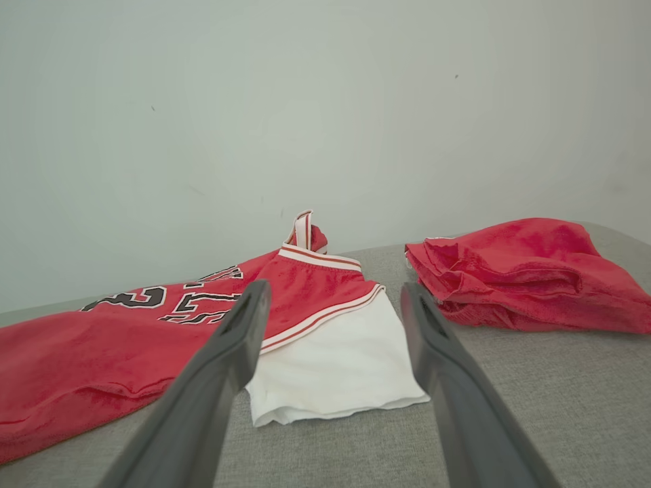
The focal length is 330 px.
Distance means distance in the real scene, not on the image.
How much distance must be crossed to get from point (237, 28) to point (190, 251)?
46.1 cm

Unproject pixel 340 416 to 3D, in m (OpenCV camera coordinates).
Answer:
(0.010, 0.113, 0.217)

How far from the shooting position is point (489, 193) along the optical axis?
2.301 ft

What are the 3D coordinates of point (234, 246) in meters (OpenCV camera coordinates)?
(-0.203, 0.006, 0.758)

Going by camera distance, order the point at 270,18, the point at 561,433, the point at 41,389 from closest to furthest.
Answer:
the point at 561,433 < the point at 41,389 < the point at 270,18

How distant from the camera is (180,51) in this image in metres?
0.581

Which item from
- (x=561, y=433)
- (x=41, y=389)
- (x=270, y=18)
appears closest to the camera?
(x=561, y=433)

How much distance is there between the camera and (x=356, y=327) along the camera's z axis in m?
0.289

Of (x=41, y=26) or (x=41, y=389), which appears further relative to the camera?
(x=41, y=26)

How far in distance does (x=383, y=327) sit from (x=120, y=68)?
64.3 cm

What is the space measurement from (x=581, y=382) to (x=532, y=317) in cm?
5.0

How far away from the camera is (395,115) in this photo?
62.8 cm

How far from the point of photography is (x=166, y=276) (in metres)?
0.792

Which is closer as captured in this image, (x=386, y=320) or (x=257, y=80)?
(x=386, y=320)

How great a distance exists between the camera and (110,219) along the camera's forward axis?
725 mm

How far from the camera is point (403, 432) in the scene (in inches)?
7.96

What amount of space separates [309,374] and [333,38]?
55.5cm

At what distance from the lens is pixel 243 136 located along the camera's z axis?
0.646 m

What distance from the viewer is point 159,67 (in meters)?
0.592

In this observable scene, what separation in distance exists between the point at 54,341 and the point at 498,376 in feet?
1.130

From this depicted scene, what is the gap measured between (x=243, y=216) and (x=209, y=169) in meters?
0.117

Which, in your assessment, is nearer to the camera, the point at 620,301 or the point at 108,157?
the point at 620,301

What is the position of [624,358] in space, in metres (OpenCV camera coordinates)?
(0.208, 0.080, 0.217)
